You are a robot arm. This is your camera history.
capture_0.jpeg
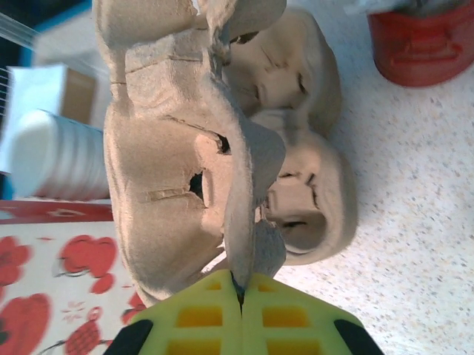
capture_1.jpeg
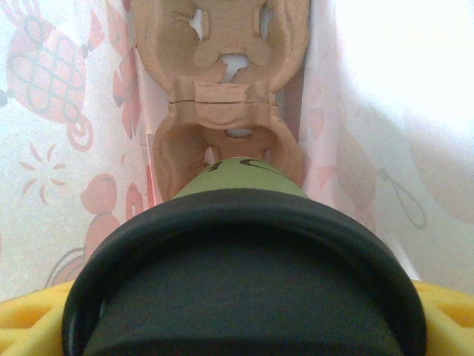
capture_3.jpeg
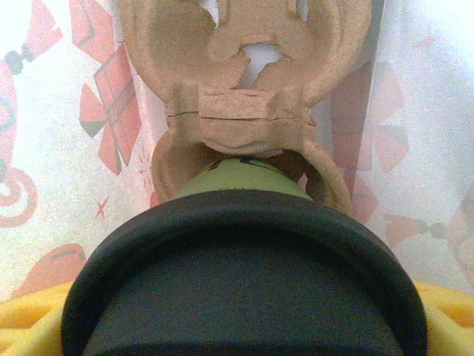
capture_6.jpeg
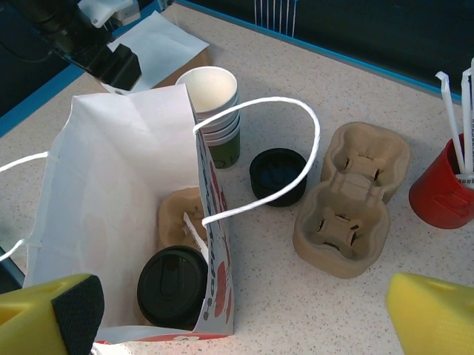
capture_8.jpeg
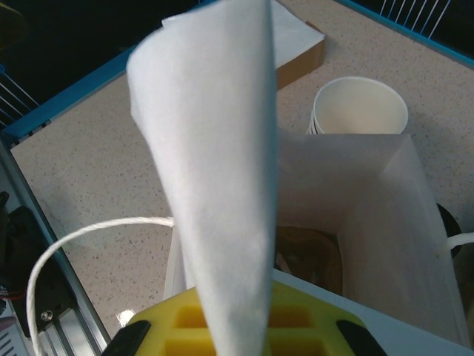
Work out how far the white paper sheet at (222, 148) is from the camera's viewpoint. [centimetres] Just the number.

4.5

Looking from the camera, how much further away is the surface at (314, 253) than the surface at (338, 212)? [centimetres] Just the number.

8.6

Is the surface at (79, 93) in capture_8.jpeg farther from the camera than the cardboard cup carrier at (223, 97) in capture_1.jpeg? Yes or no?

Yes.

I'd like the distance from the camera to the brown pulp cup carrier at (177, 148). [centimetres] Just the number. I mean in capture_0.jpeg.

13.3

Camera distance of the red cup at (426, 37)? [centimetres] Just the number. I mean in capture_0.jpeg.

19.1

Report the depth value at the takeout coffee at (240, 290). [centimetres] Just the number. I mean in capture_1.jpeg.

4.9

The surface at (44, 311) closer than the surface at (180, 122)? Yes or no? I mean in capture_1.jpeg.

Yes.

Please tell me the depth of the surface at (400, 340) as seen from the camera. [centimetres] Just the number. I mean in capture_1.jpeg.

6.8

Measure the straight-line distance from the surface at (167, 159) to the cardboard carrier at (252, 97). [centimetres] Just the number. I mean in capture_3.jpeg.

4.6

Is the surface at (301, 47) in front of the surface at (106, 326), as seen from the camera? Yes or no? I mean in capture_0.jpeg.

Yes.

